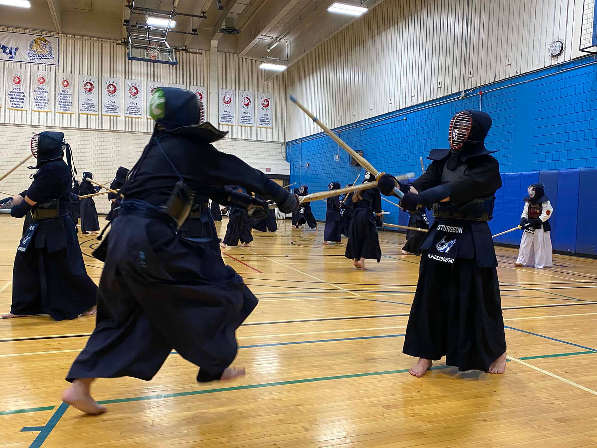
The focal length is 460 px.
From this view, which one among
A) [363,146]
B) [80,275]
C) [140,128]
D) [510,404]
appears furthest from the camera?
[140,128]

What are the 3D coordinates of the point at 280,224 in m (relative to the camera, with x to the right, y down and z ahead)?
(-0.84, 0.04, 21.46)

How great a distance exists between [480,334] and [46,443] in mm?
2628

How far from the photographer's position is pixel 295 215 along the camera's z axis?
1919cm

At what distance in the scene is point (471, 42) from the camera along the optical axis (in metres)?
13.0

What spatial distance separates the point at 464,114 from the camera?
3100mm

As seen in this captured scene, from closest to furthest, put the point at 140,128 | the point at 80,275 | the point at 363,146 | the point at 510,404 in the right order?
the point at 510,404
the point at 80,275
the point at 363,146
the point at 140,128

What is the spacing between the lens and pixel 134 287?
2.20 meters

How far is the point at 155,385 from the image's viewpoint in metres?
2.99

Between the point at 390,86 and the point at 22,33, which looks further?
the point at 22,33

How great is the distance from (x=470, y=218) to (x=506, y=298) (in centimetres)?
337

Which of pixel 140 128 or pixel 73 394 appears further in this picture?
pixel 140 128

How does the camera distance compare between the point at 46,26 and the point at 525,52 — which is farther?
the point at 46,26

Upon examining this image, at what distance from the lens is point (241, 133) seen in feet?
79.4

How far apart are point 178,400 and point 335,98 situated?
1877cm

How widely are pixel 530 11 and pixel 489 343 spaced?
10.9 metres

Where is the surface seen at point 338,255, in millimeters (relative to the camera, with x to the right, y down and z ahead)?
(894, 708, 10505)

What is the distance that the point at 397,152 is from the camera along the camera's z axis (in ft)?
53.6

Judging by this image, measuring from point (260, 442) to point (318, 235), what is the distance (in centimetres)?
1394

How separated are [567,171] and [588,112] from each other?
1.34m

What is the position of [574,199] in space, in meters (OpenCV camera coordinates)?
(6.26, -0.56, 10.57)

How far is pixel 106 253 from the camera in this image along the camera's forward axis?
2340 mm

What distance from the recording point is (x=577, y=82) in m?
10.4
